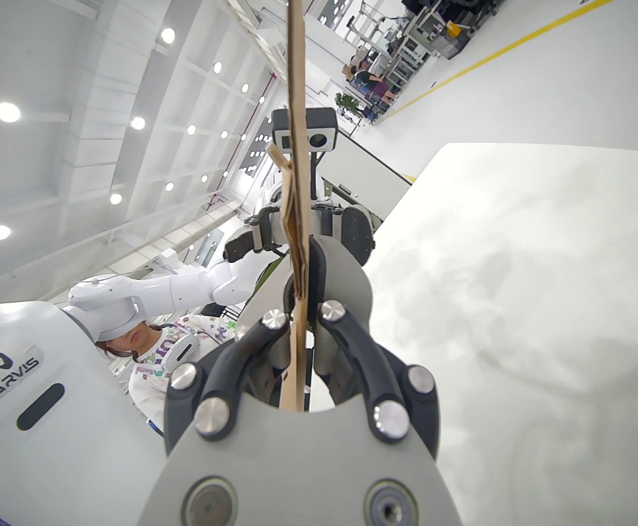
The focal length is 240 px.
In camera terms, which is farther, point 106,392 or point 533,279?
point 106,392

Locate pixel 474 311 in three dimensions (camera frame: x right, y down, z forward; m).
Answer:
(0.188, 0.067, 0.260)

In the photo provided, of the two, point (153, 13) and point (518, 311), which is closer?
point (518, 311)

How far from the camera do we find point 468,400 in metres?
0.214

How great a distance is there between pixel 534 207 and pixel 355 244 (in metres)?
0.222

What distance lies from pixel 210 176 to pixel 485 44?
6903 mm

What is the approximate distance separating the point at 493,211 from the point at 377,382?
345mm

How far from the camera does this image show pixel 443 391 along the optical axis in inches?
9.57

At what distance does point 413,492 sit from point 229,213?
7.368m

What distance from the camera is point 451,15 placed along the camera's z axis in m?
2.425

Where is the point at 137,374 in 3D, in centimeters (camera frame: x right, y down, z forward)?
(-65.1, 46.3, 86.3)

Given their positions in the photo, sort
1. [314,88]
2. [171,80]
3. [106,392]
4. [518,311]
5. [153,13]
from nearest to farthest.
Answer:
[518,311] < [106,392] < [153,13] < [171,80] < [314,88]

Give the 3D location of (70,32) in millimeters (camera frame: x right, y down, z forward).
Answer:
(-3078, -2846, 2606)

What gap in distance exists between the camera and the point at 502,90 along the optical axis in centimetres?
140.3

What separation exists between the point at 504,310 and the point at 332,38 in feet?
20.882

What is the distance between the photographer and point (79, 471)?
0.293 meters

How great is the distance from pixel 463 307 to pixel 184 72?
6.091 metres

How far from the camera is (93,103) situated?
3.402m

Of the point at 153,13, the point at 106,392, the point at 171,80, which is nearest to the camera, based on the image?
the point at 106,392

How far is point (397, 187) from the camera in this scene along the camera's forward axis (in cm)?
155.5

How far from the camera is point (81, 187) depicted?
3.970 meters

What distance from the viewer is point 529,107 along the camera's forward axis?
3.645 ft

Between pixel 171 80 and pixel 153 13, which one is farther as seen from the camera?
pixel 171 80
